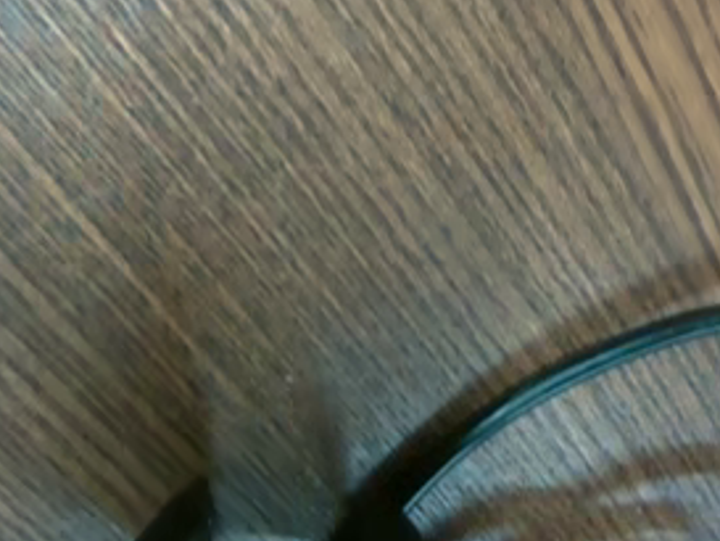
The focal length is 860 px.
Distance of the surface at (283, 476) relative to the surface at (317, 6) (centimetres)? No need to be exact.
Just about 5 cm.

What depth would a depth sensor at the camera report for the surface at (288, 394) (centimetres)? No need to be exact.
About 10 cm from the camera.

how far away is the surface at (201, 413) from the surface at (676, 399)
[centimetres] No need to be exact.
6 cm or so.

From the camera, how far is the surface at (283, 476) (centimetres)? No need to be exact.
10 cm, roughly.

Nearer to camera: the surface at (676, 399), or the surface at (317, 6)?
The surface at (317, 6) is nearer the lens.

Out of the surface at (201, 413) and the surface at (658, 494), which is closer in?
Closer: the surface at (201, 413)

